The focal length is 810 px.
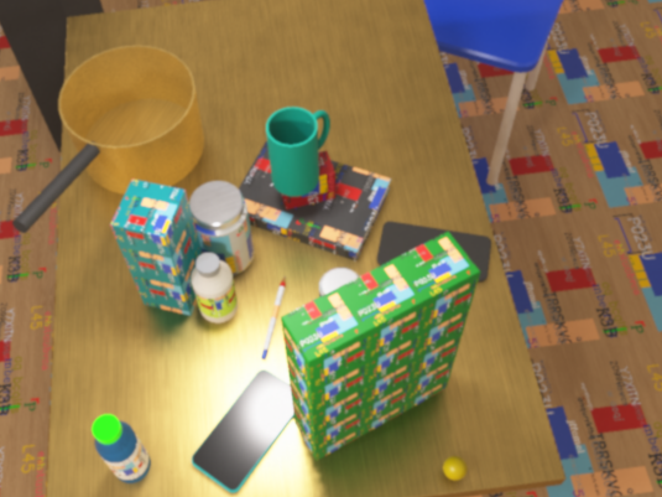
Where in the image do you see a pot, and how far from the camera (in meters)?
(124, 115), 1.291 meters

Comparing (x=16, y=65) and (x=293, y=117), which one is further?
(x=16, y=65)

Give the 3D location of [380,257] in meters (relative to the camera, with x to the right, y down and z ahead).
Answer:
(0.069, 0.012, 1.139)

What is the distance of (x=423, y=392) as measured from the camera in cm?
100.4

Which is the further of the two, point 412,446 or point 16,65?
point 16,65

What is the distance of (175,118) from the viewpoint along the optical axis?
1287 mm

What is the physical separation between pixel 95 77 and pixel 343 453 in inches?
26.88

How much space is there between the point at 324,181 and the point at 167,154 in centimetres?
23.3

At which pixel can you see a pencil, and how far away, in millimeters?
[274,319], 1089 millimeters

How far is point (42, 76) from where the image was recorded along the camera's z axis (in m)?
2.084

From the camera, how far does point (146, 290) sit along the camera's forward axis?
3.510ft

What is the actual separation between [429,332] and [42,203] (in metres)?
0.536

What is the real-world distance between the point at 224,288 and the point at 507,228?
131.0cm

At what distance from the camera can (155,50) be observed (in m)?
1.217

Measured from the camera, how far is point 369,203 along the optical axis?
1.170 metres

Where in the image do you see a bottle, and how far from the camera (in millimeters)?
(120, 449), 893 millimeters

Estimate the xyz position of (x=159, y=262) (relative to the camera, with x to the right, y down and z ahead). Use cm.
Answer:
(-21.3, 1.7, 99.0)

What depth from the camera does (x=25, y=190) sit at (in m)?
2.271

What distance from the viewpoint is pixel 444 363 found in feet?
3.150

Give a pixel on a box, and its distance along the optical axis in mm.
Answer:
(378,343), 799 mm

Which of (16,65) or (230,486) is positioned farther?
(16,65)
